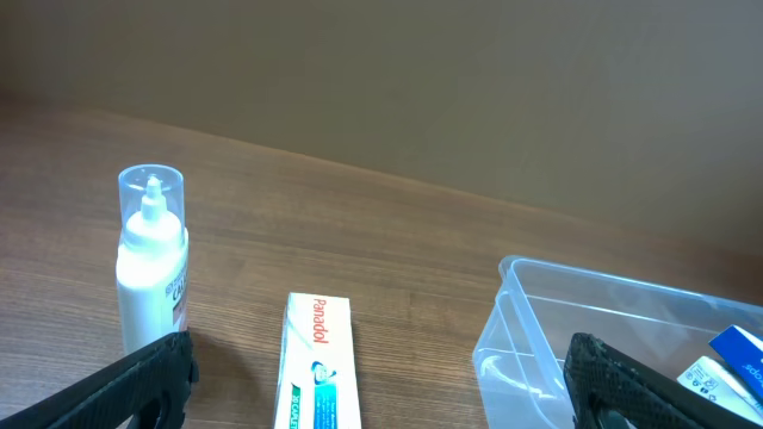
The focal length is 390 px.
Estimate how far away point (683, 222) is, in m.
0.679
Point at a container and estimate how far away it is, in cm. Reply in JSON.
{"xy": [656, 321], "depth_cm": 32.8}
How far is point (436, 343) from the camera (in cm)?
34.0
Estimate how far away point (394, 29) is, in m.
0.510
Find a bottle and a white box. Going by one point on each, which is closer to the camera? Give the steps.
Bottle: pixel (152, 254), depth ≈ 19.8 cm
White box: pixel (316, 397), depth ≈ 23.7 cm
Depths: 19.8 < 23.7
Answer: bottle
